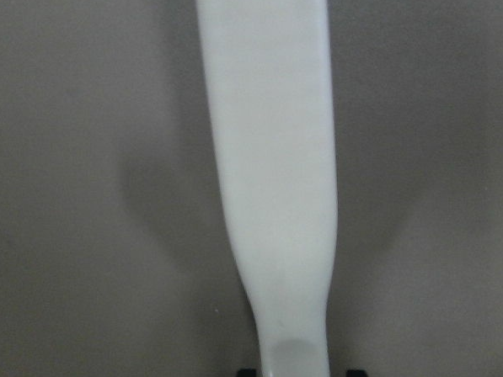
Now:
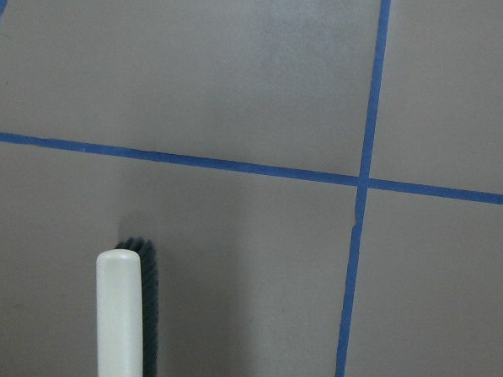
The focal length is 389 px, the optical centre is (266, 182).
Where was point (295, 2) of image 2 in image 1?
out of view
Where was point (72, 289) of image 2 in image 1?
[93, 71]
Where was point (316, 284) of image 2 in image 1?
out of view
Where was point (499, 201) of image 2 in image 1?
out of view
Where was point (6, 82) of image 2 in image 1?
out of view
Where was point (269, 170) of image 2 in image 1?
out of view
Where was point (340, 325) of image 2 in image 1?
out of view
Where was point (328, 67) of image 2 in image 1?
out of view
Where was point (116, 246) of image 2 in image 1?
out of view
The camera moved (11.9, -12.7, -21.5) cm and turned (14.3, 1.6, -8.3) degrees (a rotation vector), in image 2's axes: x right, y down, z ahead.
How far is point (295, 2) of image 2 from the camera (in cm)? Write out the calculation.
Match in image 1: out of view, so can't triangulate
Depth by eye ≈ 40.4 cm
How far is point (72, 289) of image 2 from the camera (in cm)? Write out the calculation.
Match in image 1: (93, 71)
Lens distortion: small
Corrected for the turn = (93, 71) rotated by (-14.3, -1.6, 8.3) degrees = (99, 146)
Parallax in y = 146 - 289 = -143 px
Pixels from centre = 146 - 182 = -36 px
Depth = (focal length · move down - pixels from centre · move ahead) / parallax = (389 · (-12.7) - (-36) · (-21.5)) / (-143) = (-4940.3 - 774) / (-143) = -5714.3 / (-143) = 40.0 cm
